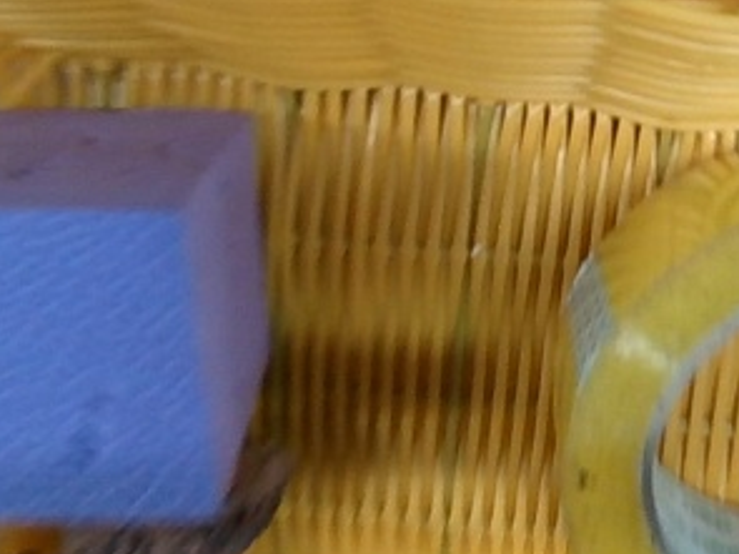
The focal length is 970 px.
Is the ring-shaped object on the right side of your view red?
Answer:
No, it's yellow.
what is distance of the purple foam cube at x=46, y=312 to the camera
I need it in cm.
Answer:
Roughly 17.0 cm from the viewpoint.
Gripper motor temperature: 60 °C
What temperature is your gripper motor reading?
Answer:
My gripper motor is reading 60 °C.
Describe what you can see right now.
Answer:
A blue-purple block is on the left and part of a yellow ring-shaped object is on the right, with a yellow woven wicker surface behind them.
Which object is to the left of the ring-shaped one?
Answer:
The block.
